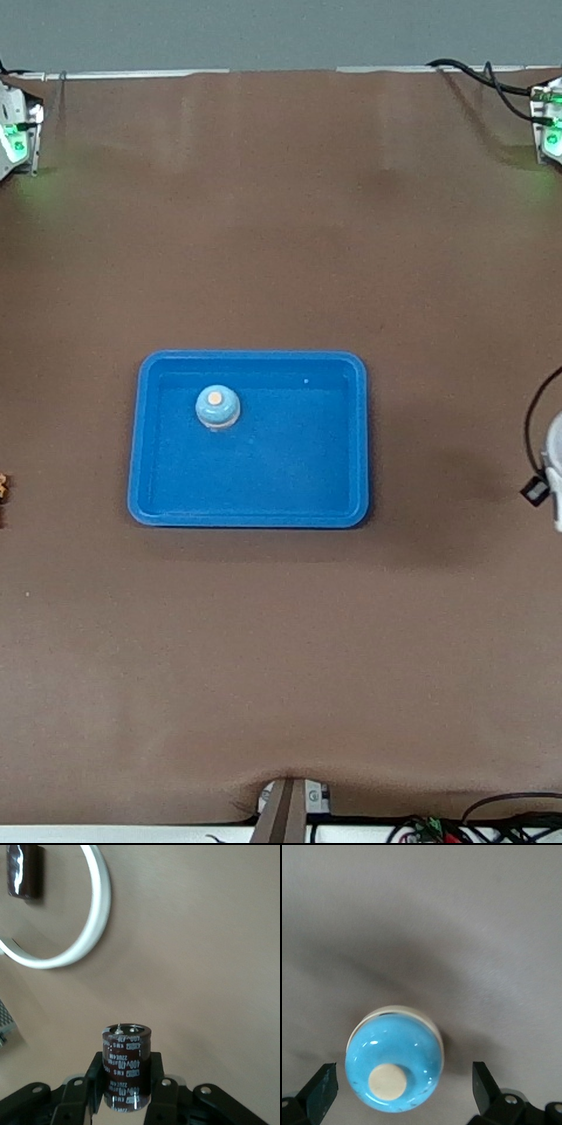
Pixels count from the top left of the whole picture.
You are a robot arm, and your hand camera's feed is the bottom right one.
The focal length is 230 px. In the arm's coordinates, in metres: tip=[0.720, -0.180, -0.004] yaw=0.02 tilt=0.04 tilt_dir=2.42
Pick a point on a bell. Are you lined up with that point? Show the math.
Bell: pixel (394, 1059)
Spot straight below the gripper: (404, 1066)
Error right in the image ≈ -0.002 m
Error up in the image ≈ 0.021 m
Image right, in the arm's axes = (cos(yaw), sin(yaw)) = (cos(0.02), sin(0.02)) = (1.000, 0.020)
Image up, in the arm's axes = (-sin(yaw), cos(yaw)) = (-0.020, 1.000)
Move = error right · image right + error up · image up = -0.002 · (1.000, 0.020) + 0.021 · (-0.020, 1.000) = (-0.002, 0.021) m
Target = tip + move = (0.720, -0.180) + (-0.002, 0.021) = (0.718, -0.159) m
Length of the move = √((-0.002)² + 0.021²) = 0.021 m
Lined up (within 0.02 m)? 0.021 ≥ 0.02, so no
